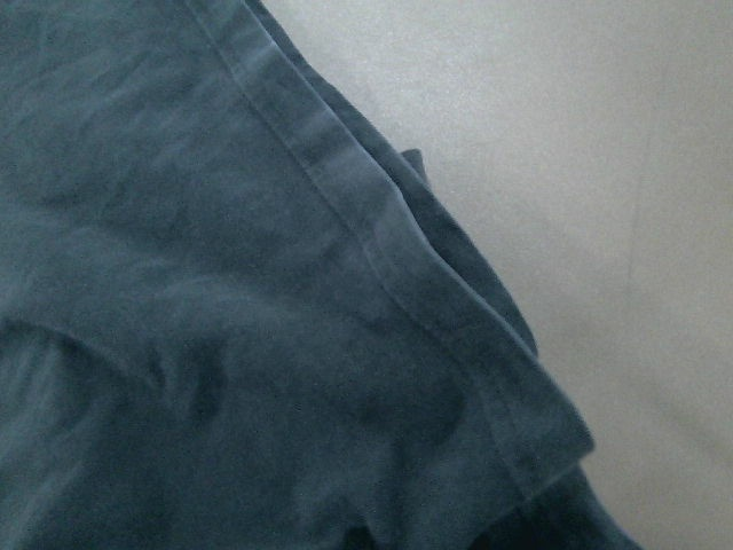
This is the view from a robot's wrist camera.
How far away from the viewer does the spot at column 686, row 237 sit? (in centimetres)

It's about 16.8 centimetres away.

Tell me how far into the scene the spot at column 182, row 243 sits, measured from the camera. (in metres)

Roughly 0.196 metres from the viewpoint.

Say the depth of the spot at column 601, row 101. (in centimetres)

It's 18.9 centimetres away.

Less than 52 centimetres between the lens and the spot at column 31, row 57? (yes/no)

yes

